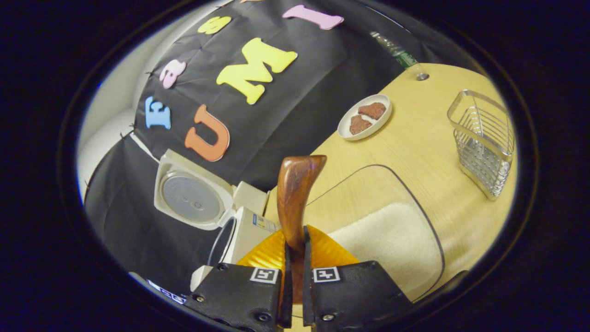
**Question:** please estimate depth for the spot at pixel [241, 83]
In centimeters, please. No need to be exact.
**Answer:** 54

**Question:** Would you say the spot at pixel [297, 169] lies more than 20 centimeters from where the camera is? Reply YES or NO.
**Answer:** NO.

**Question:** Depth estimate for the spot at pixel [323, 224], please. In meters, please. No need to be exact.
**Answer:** 0.31

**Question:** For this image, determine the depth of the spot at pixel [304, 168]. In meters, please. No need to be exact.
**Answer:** 0.09

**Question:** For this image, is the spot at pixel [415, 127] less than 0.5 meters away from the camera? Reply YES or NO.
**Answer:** YES.

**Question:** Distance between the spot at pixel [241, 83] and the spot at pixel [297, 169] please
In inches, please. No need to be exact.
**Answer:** 27

